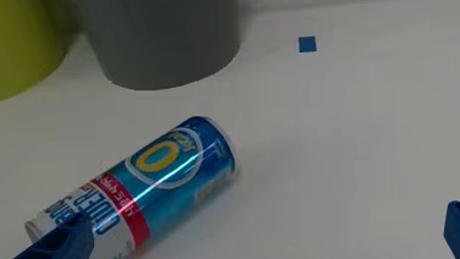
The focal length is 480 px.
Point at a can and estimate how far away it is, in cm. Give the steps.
Position in the image: (164, 181)
Edges: (114, 166), (160, 233)
Size in the image = √((160 − 114)² + (233 − 166)²) = 81 px
Real size ≈ 5.3 cm
Depth = focal length × real size ÷ size in the image = 480 × 5.3 ÷ 81 = 31.4 cm
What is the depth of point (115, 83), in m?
0.506
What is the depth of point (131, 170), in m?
0.304
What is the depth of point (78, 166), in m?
0.395
